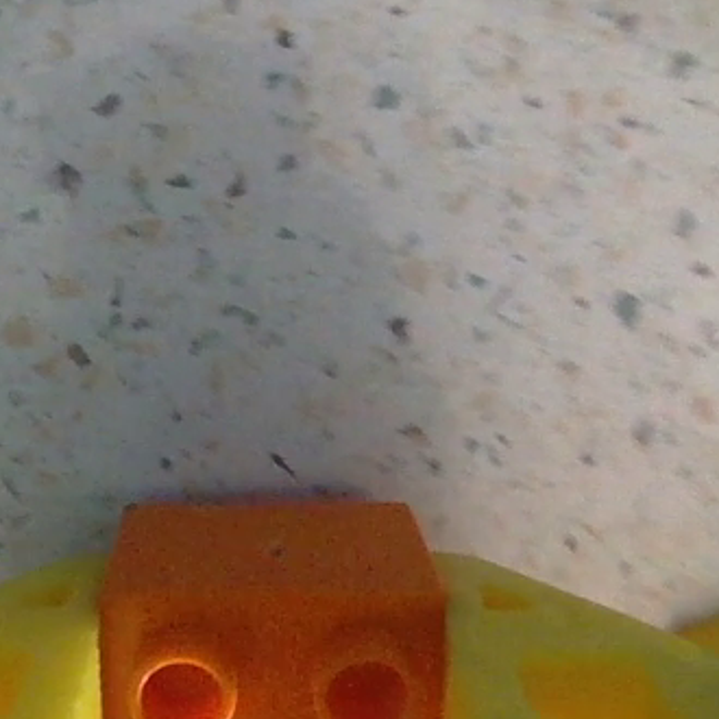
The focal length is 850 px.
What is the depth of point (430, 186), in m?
0.10
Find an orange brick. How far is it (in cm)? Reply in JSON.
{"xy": [273, 630], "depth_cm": 7.5}
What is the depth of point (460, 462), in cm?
10.2
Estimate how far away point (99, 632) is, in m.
0.07
